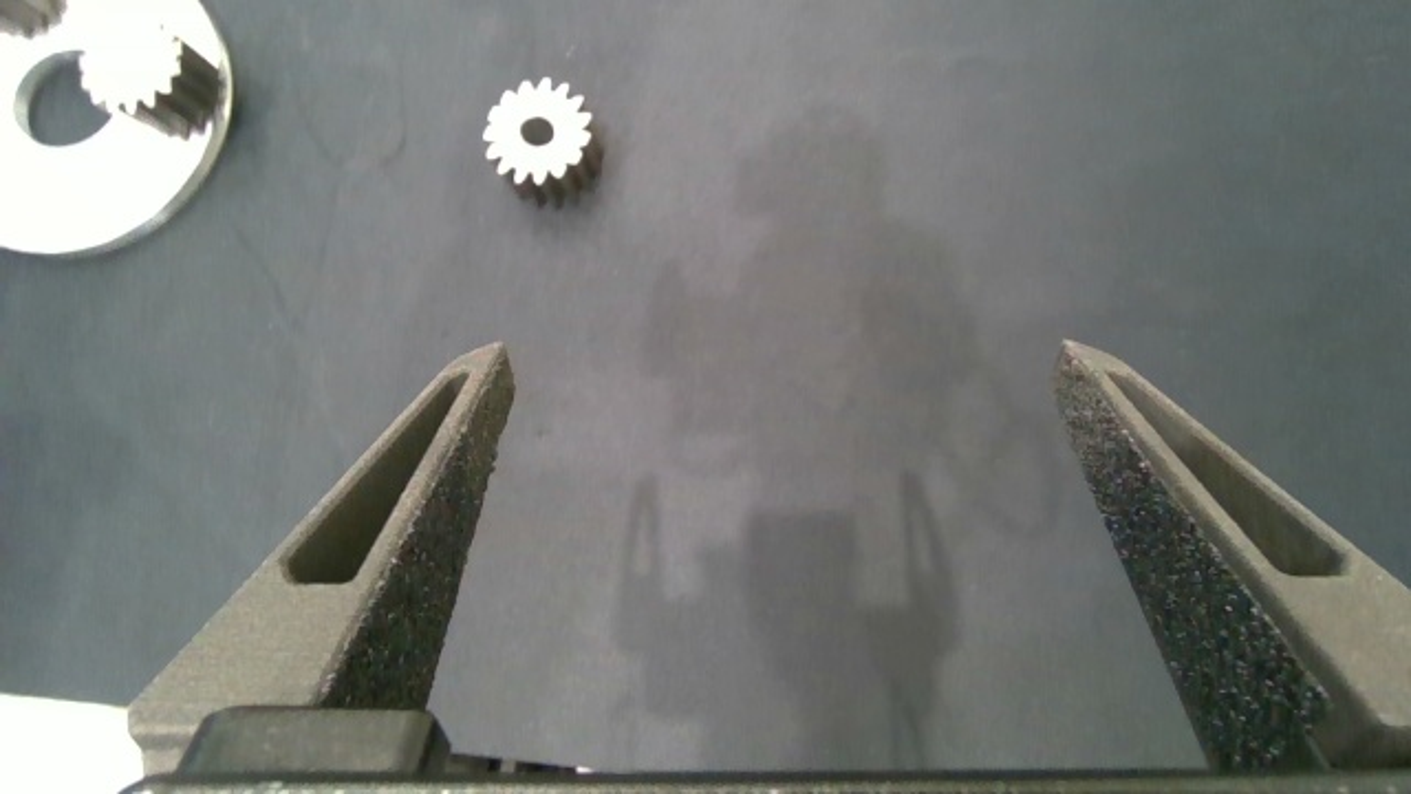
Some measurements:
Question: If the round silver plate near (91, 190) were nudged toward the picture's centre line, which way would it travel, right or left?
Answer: right

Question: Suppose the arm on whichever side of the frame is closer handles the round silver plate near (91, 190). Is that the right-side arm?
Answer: no

